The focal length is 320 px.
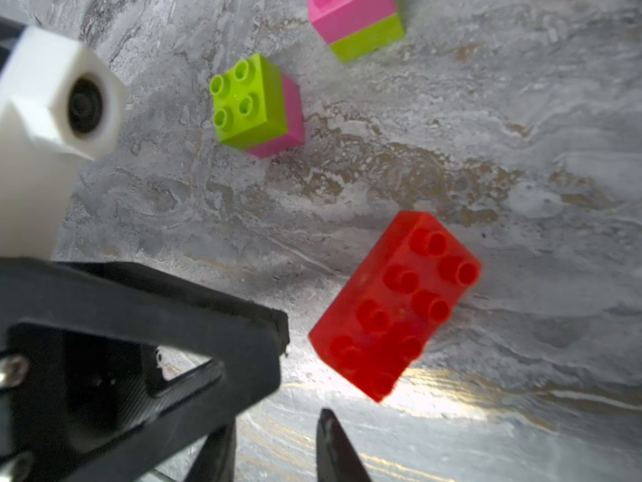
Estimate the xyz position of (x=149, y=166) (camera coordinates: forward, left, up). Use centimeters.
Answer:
(24.3, 14.1, 5.7)

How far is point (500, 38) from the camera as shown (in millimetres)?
142

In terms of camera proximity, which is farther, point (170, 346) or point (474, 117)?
point (474, 117)

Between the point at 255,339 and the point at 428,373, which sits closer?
the point at 255,339

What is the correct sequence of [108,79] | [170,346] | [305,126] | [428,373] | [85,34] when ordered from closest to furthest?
[170,346]
[108,79]
[428,373]
[305,126]
[85,34]

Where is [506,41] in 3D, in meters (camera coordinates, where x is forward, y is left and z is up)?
(0.141, -0.074, 0.075)

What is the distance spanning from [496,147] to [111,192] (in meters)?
0.291

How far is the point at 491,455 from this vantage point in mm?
140

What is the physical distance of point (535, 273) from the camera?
13.6cm

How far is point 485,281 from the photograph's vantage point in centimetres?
14.2

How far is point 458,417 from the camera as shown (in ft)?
0.477

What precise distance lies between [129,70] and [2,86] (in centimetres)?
21.3

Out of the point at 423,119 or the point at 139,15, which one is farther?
the point at 139,15

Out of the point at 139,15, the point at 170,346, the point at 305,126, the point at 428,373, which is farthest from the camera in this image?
the point at 139,15

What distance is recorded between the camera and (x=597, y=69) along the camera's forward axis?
0.129 metres

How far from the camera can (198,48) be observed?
0.723 feet

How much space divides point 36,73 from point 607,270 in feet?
0.646

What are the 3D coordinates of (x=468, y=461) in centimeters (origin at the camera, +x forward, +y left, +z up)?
(14.3, -6.2, -8.8)

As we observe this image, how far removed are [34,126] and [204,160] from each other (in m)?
0.136

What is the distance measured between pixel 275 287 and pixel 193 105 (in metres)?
0.138

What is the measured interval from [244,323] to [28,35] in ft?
0.345

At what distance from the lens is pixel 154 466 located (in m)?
0.070

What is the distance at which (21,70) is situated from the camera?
83 millimetres
